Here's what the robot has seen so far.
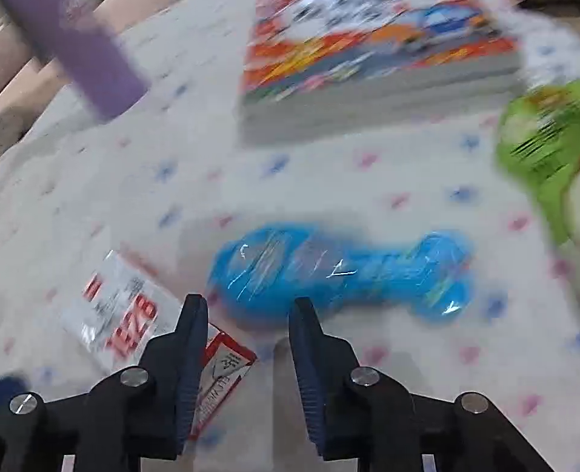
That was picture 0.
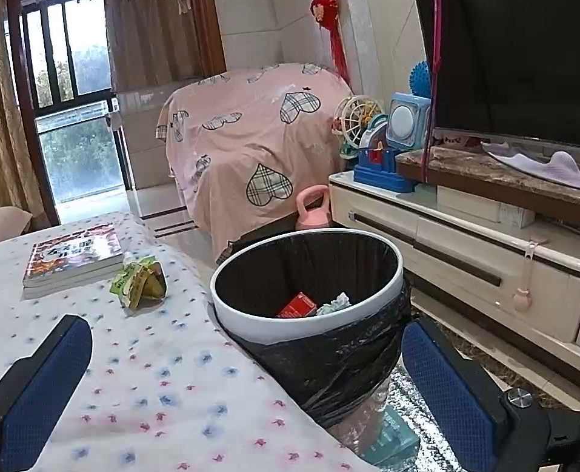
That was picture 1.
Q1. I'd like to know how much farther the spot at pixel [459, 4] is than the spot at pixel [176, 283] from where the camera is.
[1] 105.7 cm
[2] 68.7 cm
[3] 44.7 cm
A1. [3] 44.7 cm

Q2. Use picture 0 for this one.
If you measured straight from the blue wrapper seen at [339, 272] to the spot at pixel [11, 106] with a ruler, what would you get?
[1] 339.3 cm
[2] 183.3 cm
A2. [2] 183.3 cm

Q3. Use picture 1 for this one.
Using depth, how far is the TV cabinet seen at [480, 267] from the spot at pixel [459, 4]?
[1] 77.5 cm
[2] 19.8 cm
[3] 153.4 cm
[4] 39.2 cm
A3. [1] 77.5 cm

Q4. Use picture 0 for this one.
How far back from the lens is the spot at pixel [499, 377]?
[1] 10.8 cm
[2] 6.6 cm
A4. [1] 10.8 cm

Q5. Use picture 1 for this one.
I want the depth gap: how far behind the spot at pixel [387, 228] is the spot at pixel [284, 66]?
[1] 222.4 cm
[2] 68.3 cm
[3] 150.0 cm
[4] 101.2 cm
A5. [2] 68.3 cm

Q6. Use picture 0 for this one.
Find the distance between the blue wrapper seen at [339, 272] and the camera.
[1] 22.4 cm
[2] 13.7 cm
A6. [2] 13.7 cm

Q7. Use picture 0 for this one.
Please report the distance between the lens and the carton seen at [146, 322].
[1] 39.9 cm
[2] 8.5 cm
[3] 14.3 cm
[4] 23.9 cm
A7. [3] 14.3 cm

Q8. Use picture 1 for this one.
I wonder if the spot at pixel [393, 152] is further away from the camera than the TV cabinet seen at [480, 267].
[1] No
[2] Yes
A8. [2] Yes

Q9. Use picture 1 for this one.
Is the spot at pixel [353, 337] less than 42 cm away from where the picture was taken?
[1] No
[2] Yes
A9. [2] Yes

